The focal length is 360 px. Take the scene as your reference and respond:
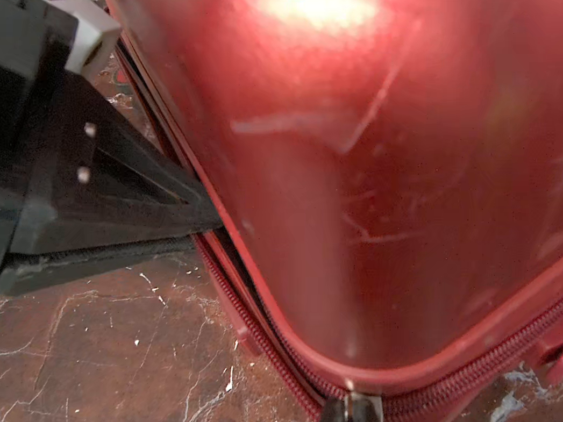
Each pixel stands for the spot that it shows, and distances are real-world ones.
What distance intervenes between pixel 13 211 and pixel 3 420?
0.237 m

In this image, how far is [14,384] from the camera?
295mm

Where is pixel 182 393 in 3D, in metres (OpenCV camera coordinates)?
(-0.063, 0.114, 0.261)

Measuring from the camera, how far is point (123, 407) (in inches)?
10.43

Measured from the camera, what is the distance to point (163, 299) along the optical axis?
310mm

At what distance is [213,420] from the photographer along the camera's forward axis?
245 millimetres

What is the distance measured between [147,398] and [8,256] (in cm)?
16.5

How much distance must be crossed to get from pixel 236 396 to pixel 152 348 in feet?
0.246

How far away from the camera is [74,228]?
0.127 metres

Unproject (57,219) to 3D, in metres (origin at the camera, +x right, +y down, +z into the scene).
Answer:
(-0.064, 0.002, 0.120)

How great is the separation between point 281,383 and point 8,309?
23.7 cm

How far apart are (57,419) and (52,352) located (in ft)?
0.159

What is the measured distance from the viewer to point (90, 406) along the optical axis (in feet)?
0.891

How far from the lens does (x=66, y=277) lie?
0.151 metres

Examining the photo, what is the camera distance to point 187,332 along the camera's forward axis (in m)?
0.287

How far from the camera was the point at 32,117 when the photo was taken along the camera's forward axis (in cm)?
13.1

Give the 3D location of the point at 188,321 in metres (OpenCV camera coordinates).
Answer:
(-0.066, 0.078, 0.292)
